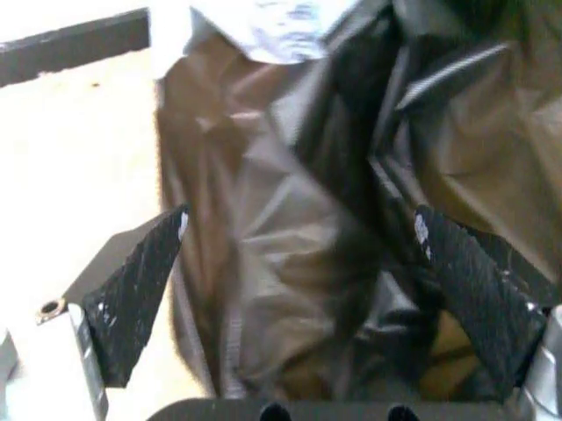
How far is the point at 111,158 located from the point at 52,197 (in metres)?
0.088

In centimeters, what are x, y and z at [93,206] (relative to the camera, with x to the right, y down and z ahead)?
(-25.7, -0.6, 39.1)

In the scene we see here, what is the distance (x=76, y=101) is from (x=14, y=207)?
139mm

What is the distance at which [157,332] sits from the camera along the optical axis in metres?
0.360

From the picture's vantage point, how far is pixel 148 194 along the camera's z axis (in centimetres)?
39.5

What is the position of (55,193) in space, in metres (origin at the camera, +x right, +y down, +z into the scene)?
(-0.312, -0.020, 0.394)

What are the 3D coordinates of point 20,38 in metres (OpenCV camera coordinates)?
(-0.345, -0.175, 0.377)

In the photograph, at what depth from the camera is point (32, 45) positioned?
38.6 cm

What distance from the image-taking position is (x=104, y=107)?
0.417 metres

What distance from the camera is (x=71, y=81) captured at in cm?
42.2

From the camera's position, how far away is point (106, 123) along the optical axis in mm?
413

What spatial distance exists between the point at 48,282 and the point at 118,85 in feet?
0.746

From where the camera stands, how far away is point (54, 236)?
1.257ft

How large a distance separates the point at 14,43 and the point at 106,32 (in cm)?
11.5

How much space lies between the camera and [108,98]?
0.419m

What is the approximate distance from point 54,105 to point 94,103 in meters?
0.059

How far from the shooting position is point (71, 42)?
396 millimetres

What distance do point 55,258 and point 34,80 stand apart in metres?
0.210
